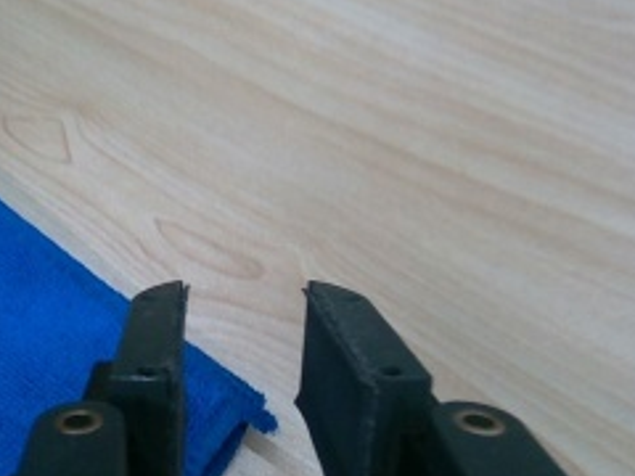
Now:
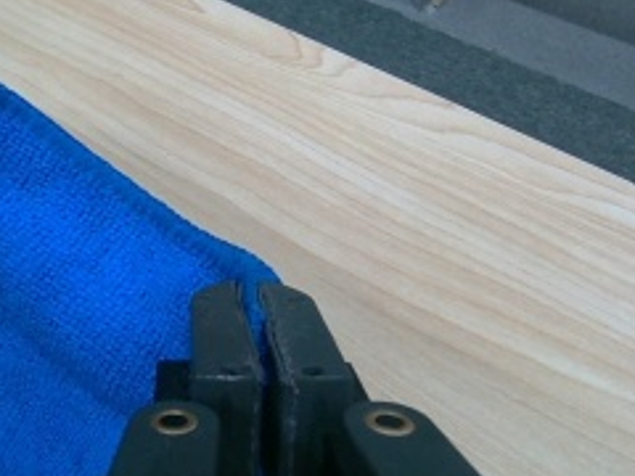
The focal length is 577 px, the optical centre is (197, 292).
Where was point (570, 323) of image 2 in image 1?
[632, 176]
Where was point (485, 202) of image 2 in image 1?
[517, 37]
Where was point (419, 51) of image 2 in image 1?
out of view
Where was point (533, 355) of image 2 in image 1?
[587, 217]
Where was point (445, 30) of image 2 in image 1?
out of view
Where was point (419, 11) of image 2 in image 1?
out of view
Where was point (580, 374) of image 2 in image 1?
out of view
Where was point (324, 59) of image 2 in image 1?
out of view
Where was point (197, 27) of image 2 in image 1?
out of view
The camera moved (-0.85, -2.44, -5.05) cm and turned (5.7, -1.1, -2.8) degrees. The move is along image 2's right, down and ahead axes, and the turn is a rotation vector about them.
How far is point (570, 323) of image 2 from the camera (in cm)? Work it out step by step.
Same point in image 1: (632, 176)
Lens distortion: small
Without the rotation = (632, 176) rotated by (-5.7, 1.1, 2.8) degrees = (648, 255)
Parallax in x = 648 - 570 = 78 px
Pixels from centre = 648 - 197 = 451 px
Depth = (focal length * move right - pixels from centre * move ahead) / parallax = (577 * (-0.85) - 451 * (-5.05)) / 78 = (-490.45 - (-2277.55)) / 78 = 1787.1 / 78 = 22.9 cm
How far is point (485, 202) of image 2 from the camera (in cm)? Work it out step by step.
Same point in image 1: (517, 37)
Lens distortion: small
Without the rotation = (517, 37) rotated by (-5.7, 1.1, 2.8) degrees = (530, 116)
Parallax in y = 116 - 202 = -86 px
Pixels from centre = 116 - 292 = -176 px
Depth = (focal length * move down - pixels from centre * move ahead) / parallax = (577 * (-2.44) - (-176) * (-5.05)) / (-86) = (-1407.88 - 888.8) / (-86) = -2296.68 / (-86) = 26.7 cm
